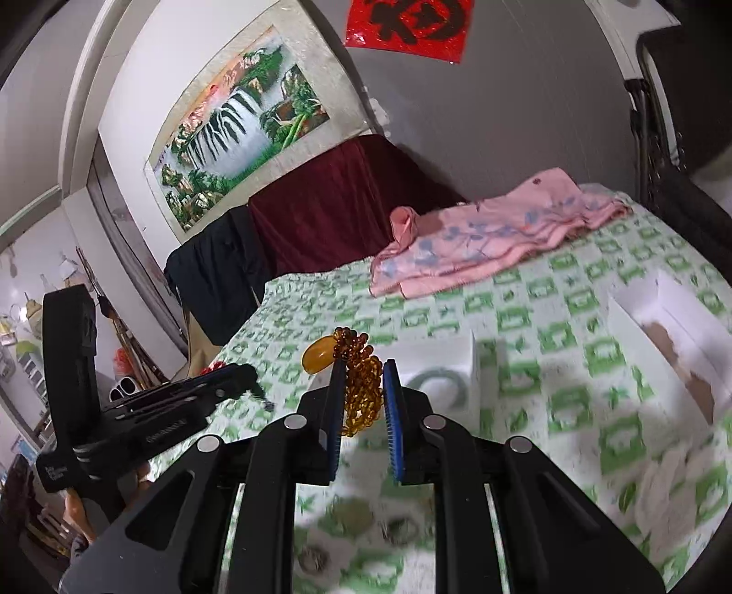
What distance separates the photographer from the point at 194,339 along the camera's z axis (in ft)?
3.479

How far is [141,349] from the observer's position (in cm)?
202.0

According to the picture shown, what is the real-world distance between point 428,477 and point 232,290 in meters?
1.083

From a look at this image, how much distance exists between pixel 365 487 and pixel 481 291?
299 millimetres

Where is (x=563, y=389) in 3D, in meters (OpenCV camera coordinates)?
(0.181, 0.082, 0.198)

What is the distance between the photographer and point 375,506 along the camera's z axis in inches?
7.69

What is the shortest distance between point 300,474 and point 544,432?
213mm

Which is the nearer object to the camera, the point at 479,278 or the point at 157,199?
the point at 479,278

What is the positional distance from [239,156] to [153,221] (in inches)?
35.08

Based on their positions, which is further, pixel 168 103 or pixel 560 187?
pixel 168 103

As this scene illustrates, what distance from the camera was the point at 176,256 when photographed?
1005 mm

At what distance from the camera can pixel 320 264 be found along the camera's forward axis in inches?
29.95

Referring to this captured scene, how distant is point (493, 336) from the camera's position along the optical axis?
30.3cm

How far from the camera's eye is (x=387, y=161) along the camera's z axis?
2.062 ft

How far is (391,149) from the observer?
0.661 metres

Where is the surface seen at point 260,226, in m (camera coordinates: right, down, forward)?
(-0.306, -0.216, 0.774)

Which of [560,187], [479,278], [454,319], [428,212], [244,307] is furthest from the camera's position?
[244,307]
